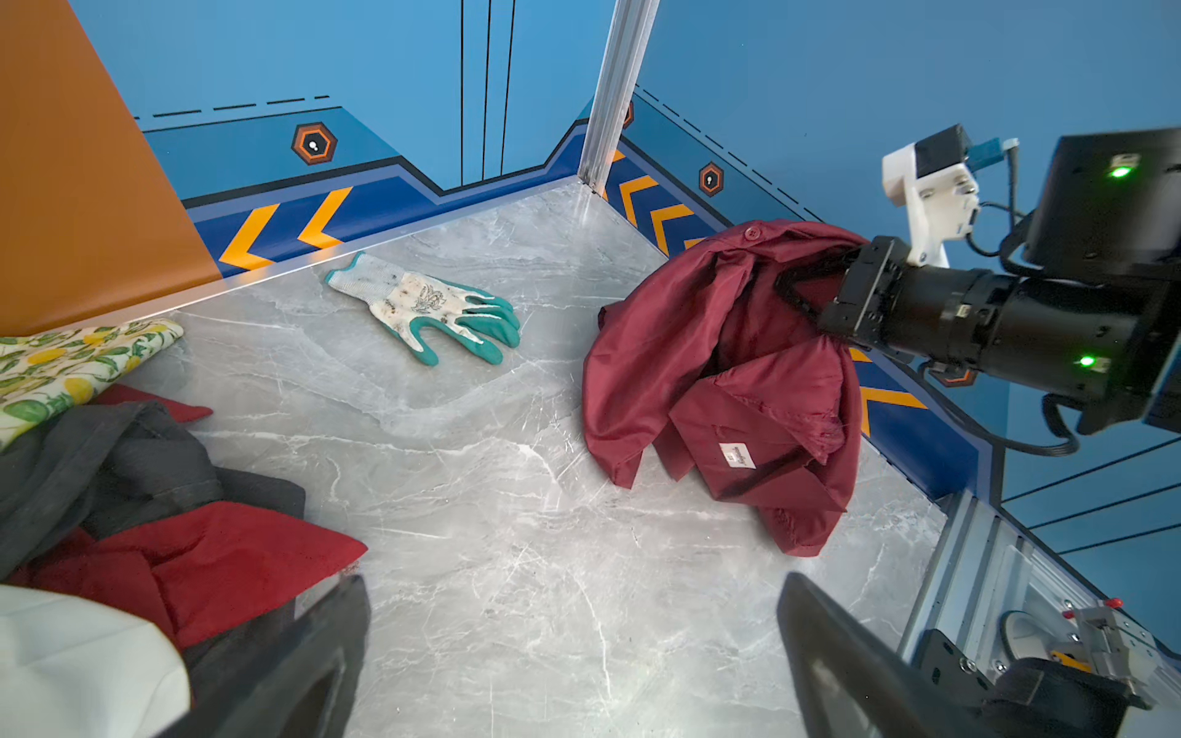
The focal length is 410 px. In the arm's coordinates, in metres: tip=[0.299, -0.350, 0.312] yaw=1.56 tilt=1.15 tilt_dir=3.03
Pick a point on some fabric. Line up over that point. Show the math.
Fabric: pixel (92, 670)
Spot straight below the gripper: (483, 683)
Offset right in the image: about -0.224 m
Offset up in the image: about 0.002 m
Image right, in the arm's axes = (cos(yaw), sin(yaw)) = (cos(1.56), sin(1.56)) = (0.011, 1.000)
Image up, in the arm's axes = (-sin(yaw), cos(yaw)) = (-1.000, 0.011)
Move = offset right * image right + offset up * image up = -0.224 * (0.011, 1.000) + 0.002 * (-1.000, 0.011) = (-0.004, -0.224) m
New position = tip + move = (0.299, -0.350) + (-0.004, -0.224) = (0.295, -0.574) m
Distance to move = sqrt((-0.004)^2 + (-0.224)^2) = 0.224 m
Lined up before moving (within 0.02 m)? 0.224 >= 0.02, so no
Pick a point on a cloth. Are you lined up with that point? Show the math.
Cloth: pixel (715, 377)
Spot straight below the gripper: (483, 683)
Offset right in the image: about 0.162 m
Offset up in the image: about 0.193 m
Image right, in the arm's axes = (cos(yaw), sin(yaw)) = (cos(1.56), sin(1.56)) = (0.011, 1.000)
Image up, in the arm's axes = (-sin(yaw), cos(yaw)) = (-1.000, 0.011)
Move = offset right * image right + offset up * image up = 0.162 * (0.011, 1.000) + 0.193 * (-1.000, 0.011) = (-0.191, 0.164) m
New position = tip + move = (0.299, -0.350) + (-0.191, 0.164) = (0.108, -0.186) m
Distance to move = sqrt((-0.191)^2 + 0.164^2) = 0.252 m
Lined up (within 0.02 m)? 0.252 >= 0.02, so no
